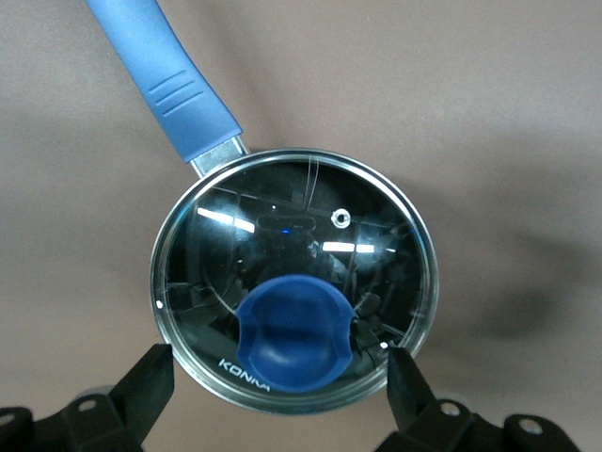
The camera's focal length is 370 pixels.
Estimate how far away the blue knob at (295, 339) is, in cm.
18.2
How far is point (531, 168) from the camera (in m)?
0.289
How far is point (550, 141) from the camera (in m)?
0.285
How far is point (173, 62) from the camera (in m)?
0.179
